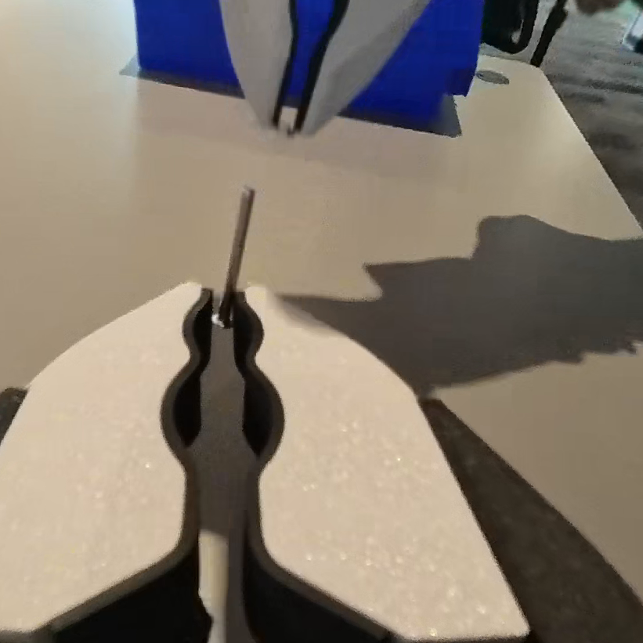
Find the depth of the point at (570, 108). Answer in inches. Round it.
121

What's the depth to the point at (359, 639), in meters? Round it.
0.07

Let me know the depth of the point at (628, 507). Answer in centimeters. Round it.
27

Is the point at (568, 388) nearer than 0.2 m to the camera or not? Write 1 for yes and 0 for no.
0

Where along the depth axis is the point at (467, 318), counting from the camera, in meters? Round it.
0.36

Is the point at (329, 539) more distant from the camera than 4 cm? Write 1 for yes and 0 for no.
1

